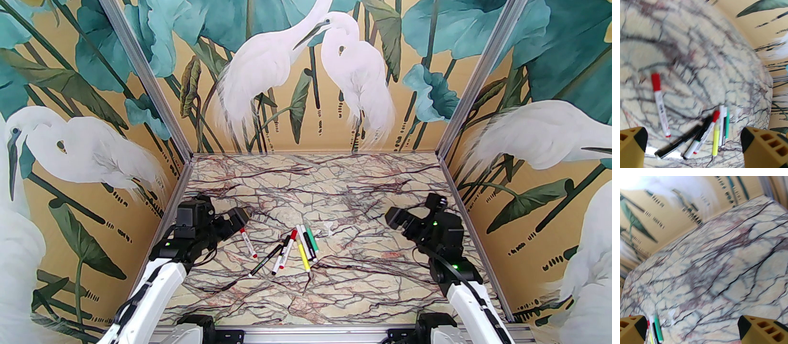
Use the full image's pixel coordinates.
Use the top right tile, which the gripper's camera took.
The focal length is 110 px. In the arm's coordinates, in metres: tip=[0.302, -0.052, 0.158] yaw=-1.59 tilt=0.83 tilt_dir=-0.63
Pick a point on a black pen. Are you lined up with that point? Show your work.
Black pen: at (678, 142)
Where the gripper would land if lowered straight down: (651, 112)
Offset right in the picture ~ 0.057 m
Offset up in the picture ~ -0.077 m
Picture right, in the arm's axes = (cos(yaw), sin(yaw)) = (cos(-1.59), sin(-1.59)) = (-0.019, -1.000)
Picture up, in the arm's axes = (-sin(yaw), cos(yaw)) = (1.000, -0.019)
Move = offset right * picture right + offset up * picture up = 0.057 * (-0.019, -1.000) + (-0.077) * (1.000, -0.019) = (-0.078, -0.056) m
New position = tip + move = (0.302, -0.052) + (-0.078, -0.056) = (0.224, -0.108) m
Distance to move = sqrt((-0.078)**2 + (-0.056)**2) = 0.096 m
Lined up (within 0.02 m)? 0.096 >= 0.02, so no
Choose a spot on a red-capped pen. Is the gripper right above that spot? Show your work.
Red-capped pen: at (659, 103)
Where the gripper would land if lowered straight down: (651, 112)
Offset right in the picture ~ 0.015 m
Offset up in the picture ~ 0.020 m
Picture right, in the arm's axes = (cos(yaw), sin(yaw)) = (cos(-1.59), sin(-1.59)) = (-0.019, -1.000)
Picture up, in the arm's axes = (-sin(yaw), cos(yaw)) = (1.000, -0.019)
Move = offset right * picture right + offset up * picture up = 0.015 * (-0.019, -1.000) + 0.020 * (1.000, -0.019) = (0.020, -0.015) m
New position = tip + move = (0.302, -0.052) + (0.020, -0.015) = (0.322, -0.067) m
Distance to move = sqrt(0.020**2 + (-0.015)**2) = 0.025 m
Lined up (within 0.02 m)? 0.025 >= 0.02, so no
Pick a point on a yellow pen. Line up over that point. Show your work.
Yellow pen: at (715, 142)
Where the gripper would land if lowered straight down: (651, 112)
Offset right in the picture ~ 0.182 m
Offset up in the picture ~ -0.107 m
Picture right, in the arm's axes = (cos(yaw), sin(yaw)) = (cos(-1.59), sin(-1.59)) = (-0.019, -1.000)
Picture up, in the arm's axes = (-sin(yaw), cos(yaw)) = (1.000, -0.019)
Move = offset right * picture right + offset up * picture up = 0.182 * (-0.019, -1.000) + (-0.107) * (1.000, -0.019) = (-0.110, -0.180) m
New position = tip + move = (0.302, -0.052) + (-0.110, -0.180) = (0.192, -0.232) m
Distance to move = sqrt((-0.110)**2 + (-0.180)**2) = 0.211 m
Lined up to begin with (within 0.02 m)? 0.211 >= 0.02, so no
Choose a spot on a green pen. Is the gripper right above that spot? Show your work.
Green pen: at (727, 122)
Where the gripper would land if lowered straight down: (651, 112)
Offset right in the picture ~ 0.232 m
Offset up in the picture ~ -0.052 m
Picture right, in the arm's axes = (cos(yaw), sin(yaw)) = (cos(-1.59), sin(-1.59)) = (-0.019, -1.000)
Picture up, in the arm's axes = (-sin(yaw), cos(yaw)) = (1.000, -0.019)
Move = offset right * picture right + offset up * picture up = 0.232 * (-0.019, -1.000) + (-0.052) * (1.000, -0.019) = (-0.056, -0.231) m
New position = tip + move = (0.302, -0.052) + (-0.056, -0.231) = (0.246, -0.283) m
Distance to move = sqrt((-0.056)**2 + (-0.231)**2) = 0.238 m
Lined up (within 0.02 m)? 0.238 >= 0.02, so no
